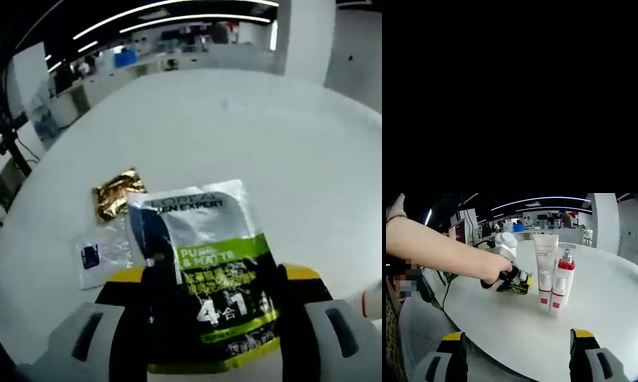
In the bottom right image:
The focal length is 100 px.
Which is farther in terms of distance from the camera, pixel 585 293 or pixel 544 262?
pixel 585 293

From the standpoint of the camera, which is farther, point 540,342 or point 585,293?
point 585,293

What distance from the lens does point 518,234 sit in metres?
2.475

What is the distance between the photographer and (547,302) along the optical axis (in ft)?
0.681

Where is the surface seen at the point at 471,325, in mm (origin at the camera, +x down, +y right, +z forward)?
(111, -119, 249)

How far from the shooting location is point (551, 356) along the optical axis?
0.483ft

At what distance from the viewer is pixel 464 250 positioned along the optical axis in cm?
15.6

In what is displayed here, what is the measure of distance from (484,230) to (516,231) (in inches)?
55.17

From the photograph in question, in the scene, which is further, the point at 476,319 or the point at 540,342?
the point at 476,319

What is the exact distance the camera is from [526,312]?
25.8 centimetres

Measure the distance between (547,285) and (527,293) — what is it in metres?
0.140

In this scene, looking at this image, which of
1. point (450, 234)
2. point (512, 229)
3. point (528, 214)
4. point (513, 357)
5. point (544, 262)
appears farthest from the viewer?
point (528, 214)

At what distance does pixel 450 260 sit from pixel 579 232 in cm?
132.6

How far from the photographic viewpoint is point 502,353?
0.174 meters

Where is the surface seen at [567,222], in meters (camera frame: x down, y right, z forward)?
(-2.527, 2.052, 2.618)

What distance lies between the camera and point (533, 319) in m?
0.234

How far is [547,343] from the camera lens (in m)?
0.173

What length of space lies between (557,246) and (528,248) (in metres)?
0.649

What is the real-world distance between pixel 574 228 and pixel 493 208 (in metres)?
4.169

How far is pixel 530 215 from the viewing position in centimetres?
418.2

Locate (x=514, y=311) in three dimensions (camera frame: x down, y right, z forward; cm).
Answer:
(6.7, 0.6, 27.1)

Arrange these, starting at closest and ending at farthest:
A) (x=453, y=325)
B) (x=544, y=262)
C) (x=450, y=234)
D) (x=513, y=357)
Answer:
1. (x=513, y=357)
2. (x=544, y=262)
3. (x=453, y=325)
4. (x=450, y=234)

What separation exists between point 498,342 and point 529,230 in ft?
10.084
